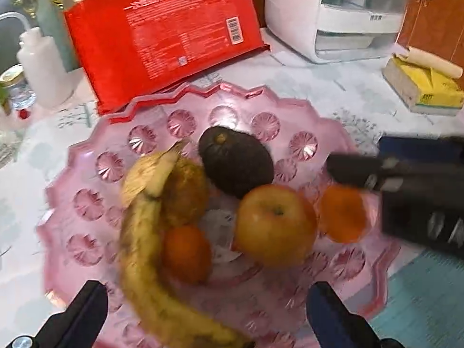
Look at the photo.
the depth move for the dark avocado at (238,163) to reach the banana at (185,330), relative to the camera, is closer
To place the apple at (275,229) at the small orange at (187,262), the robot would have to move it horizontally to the left in the image.
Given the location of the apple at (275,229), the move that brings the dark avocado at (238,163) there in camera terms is 2 centimeters to the right, 5 centimeters down and 2 centimeters back.
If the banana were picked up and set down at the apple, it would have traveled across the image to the right.
